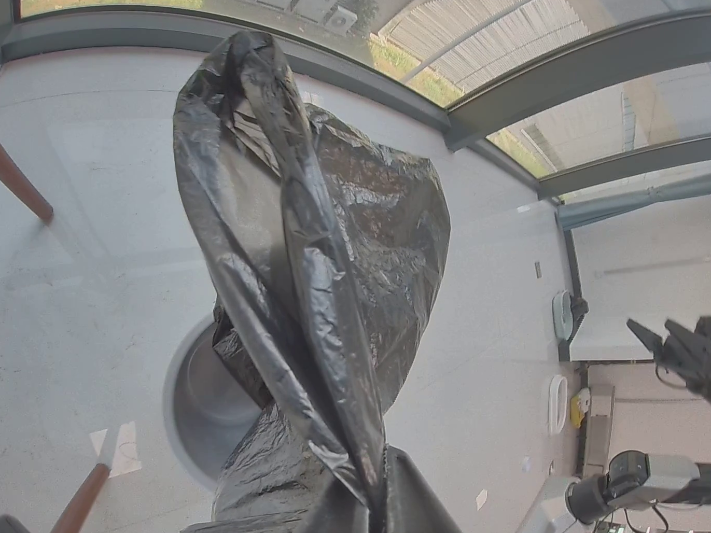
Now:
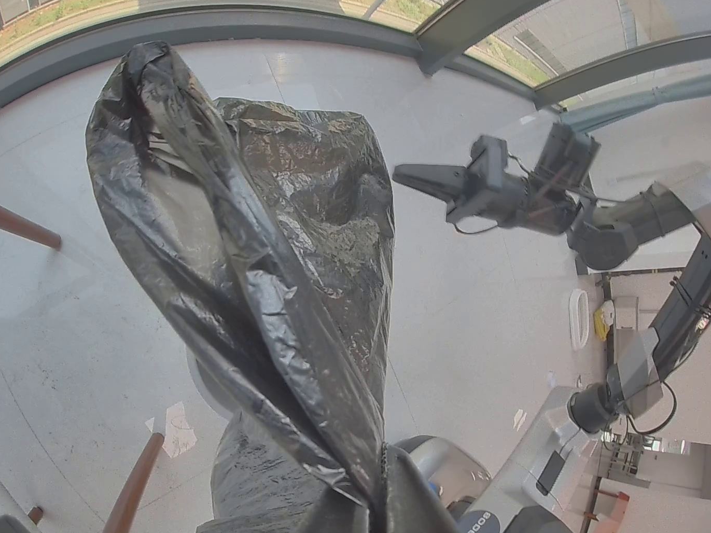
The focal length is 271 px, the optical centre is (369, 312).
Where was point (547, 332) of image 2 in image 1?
[527, 416]
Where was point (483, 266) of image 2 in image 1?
[476, 343]
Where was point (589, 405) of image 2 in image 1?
[588, 496]
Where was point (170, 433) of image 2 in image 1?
[118, 465]
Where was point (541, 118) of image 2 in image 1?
[541, 208]
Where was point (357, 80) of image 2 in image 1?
[389, 140]
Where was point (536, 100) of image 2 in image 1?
[539, 191]
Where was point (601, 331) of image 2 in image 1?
[576, 417]
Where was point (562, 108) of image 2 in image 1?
[560, 201]
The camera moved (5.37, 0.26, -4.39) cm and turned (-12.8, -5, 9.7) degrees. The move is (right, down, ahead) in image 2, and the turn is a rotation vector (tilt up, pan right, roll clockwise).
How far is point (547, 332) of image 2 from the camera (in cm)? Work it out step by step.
Same point in image 1: (527, 416)
Lens distortion: too large to triangulate
Estimated depth ≈ 141.6 cm
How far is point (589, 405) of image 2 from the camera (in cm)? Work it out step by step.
Same point in image 1: (588, 496)
Lens distortion: too large to triangulate
Estimated depth ≈ 40.1 cm
